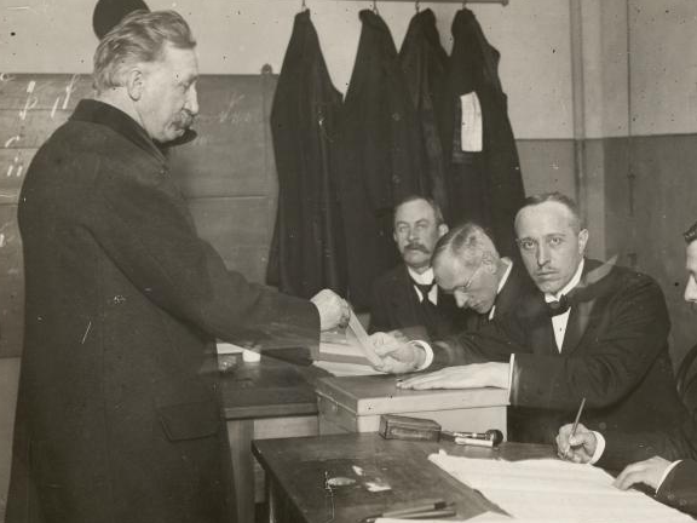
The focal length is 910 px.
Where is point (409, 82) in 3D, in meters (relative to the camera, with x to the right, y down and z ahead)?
(0.31, -0.90, 4.61)

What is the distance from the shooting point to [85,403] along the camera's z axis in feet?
6.73

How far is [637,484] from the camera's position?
1.96 metres

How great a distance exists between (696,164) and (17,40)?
3213 mm

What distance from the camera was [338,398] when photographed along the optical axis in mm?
2632

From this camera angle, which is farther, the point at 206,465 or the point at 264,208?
the point at 264,208

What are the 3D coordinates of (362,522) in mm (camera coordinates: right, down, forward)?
(25, 475, 1653)

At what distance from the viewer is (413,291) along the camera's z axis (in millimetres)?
3897

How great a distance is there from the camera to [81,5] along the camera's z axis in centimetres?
442

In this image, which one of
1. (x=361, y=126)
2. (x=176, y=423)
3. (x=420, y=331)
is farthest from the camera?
(x=361, y=126)

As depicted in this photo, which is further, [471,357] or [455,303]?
[455,303]

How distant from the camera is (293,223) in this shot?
4.54 metres

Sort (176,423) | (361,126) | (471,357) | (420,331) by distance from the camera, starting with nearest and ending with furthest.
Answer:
(176,423)
(471,357)
(420,331)
(361,126)

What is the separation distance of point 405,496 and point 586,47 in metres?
3.73

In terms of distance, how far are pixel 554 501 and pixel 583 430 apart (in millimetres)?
454

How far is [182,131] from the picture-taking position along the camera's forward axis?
229cm

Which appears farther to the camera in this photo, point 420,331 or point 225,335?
point 420,331

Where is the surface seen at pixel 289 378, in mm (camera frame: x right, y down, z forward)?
(-237, 473, 3701)

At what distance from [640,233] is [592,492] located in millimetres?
3092

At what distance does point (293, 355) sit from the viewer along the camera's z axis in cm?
236

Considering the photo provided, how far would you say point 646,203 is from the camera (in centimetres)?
458

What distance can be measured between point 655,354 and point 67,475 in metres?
1.69

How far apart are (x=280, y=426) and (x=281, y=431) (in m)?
0.02
